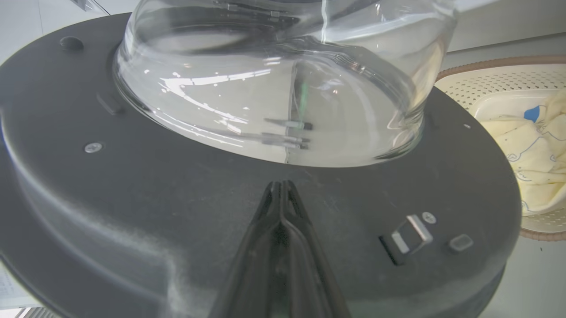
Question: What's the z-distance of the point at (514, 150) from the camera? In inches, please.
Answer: 12.2

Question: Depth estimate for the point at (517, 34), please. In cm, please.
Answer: 27.7

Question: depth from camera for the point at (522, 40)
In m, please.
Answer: 0.288

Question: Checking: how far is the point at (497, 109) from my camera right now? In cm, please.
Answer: 39.4

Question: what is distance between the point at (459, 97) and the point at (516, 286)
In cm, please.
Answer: 36.1

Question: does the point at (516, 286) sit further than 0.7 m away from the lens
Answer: No.

